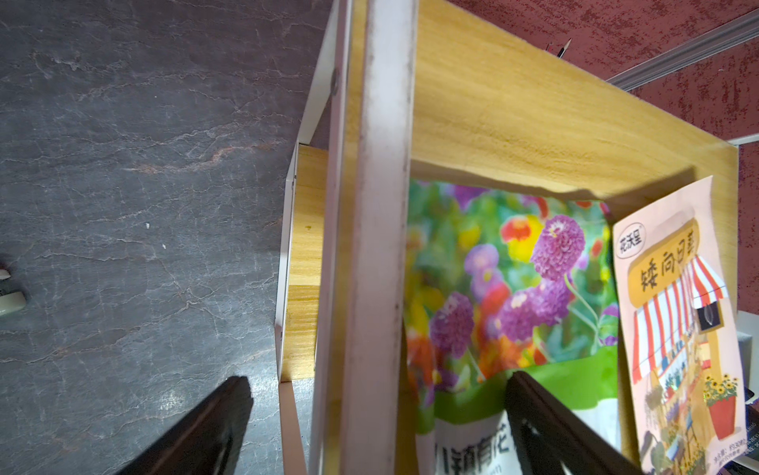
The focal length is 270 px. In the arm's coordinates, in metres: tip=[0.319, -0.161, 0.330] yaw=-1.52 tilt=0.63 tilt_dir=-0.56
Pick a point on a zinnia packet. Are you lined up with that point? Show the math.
Zinnia packet: pixel (510, 304)
Spot straight below the gripper: (376, 386)
Gap right in the picture: about 0.041 m
Gap up in the picture: about 0.029 m
Picture right, in the arm's axes = (cos(yaw), sin(yaw)) = (cos(-1.52), sin(-1.52)) = (0.051, -0.999)
Picture up, in the arm's axes = (-sin(yaw), cos(yaw)) = (0.999, 0.051)
Move = gap right * picture right + gap up * picture up = 0.041 * (0.051, -0.999) + 0.029 * (0.999, 0.051) = (0.031, -0.039) m
New position = tip + move = (0.319, -0.161) + (0.031, -0.039) = (0.350, -0.200) m
Distance to move = sqrt(0.031^2 + (-0.039)^2) = 0.050 m
Lined up (within 0.02 m)? 0.050 >= 0.02, so no
